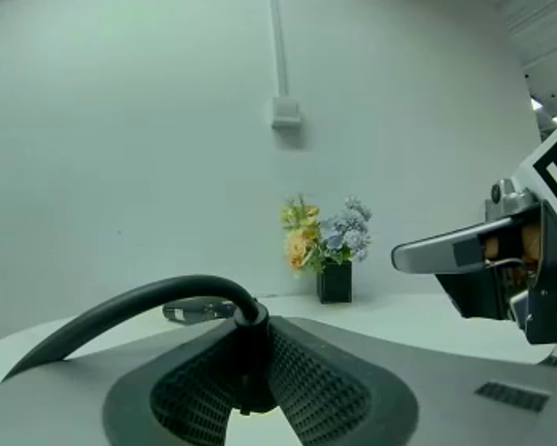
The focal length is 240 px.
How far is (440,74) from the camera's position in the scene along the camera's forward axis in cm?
96.8

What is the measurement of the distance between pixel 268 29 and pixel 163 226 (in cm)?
82.9

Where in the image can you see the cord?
(118,308)

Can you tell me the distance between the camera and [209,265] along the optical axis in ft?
2.415

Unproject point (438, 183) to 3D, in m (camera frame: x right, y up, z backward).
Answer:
(0.700, 0.159, -0.953)

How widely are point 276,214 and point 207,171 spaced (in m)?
0.262

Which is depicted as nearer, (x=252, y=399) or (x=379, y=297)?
(x=252, y=399)

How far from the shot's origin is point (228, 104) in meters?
0.735

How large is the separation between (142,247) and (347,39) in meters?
1.132

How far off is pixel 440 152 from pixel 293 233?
819 millimetres

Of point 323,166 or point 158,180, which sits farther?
point 323,166

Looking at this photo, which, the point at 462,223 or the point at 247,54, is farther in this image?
the point at 462,223

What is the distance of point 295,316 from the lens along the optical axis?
629mm

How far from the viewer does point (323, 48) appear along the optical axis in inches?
32.03

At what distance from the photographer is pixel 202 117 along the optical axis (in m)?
0.717

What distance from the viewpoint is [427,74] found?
3.101 feet

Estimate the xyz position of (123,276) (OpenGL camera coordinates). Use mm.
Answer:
(-491, -179, -671)

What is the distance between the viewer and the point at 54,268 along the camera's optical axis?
610 millimetres
